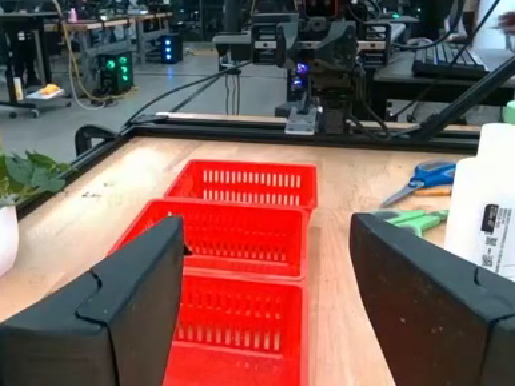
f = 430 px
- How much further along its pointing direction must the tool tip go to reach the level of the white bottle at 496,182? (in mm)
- Around 150 millimetres forward.
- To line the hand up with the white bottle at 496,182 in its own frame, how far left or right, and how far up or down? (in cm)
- It's 16.0 centimetres to the right and 5.3 centimetres down in the gripper's frame.
